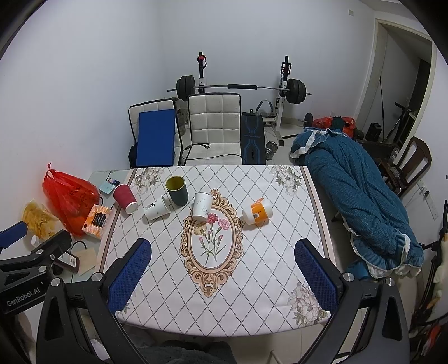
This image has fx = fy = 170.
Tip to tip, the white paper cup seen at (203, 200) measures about 4.1 inches.
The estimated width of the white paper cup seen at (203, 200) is 2.5 inches.
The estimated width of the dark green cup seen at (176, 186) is 2.6 inches.
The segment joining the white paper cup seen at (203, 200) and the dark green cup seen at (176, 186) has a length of 4.7 inches.
